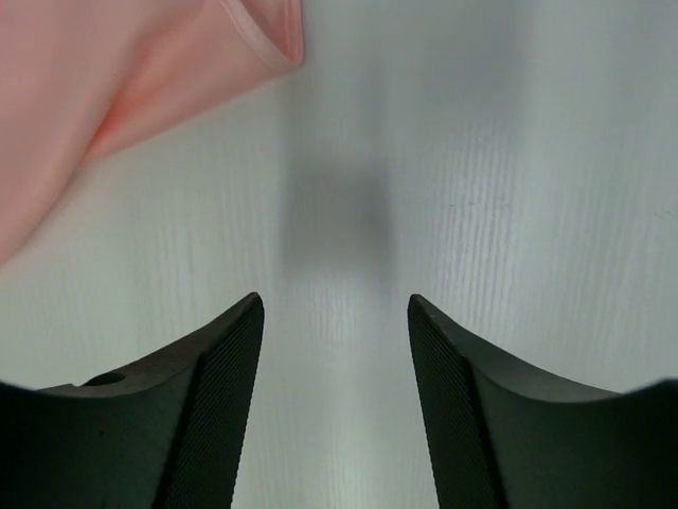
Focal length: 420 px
depth of the surface at (x=238, y=331)
a) 7.2 inches
b) 4.5 inches

b)

Could you estimate how far the surface at (x=19, y=214) is from the camera?
a) 3.0 inches
b) 8.4 inches
c) 5.0 inches

b)

Please determine how far apart the surface at (x=222, y=145) and the surface at (x=303, y=288) are.
a) 1.1 inches
b) 3.1 inches
c) 1.6 inches
d) 2.2 inches

b)

Tell me the distance from the viewpoint to the surface at (x=222, y=145).
a) 33.3 inches
b) 16.0 inches
c) 3.7 inches
d) 7.7 inches

d)

Checking: how far is the surface at (x=391, y=206) from my camera right now?
a) 14.6 inches
b) 27.7 inches
c) 4.1 inches
d) 7.7 inches

d)

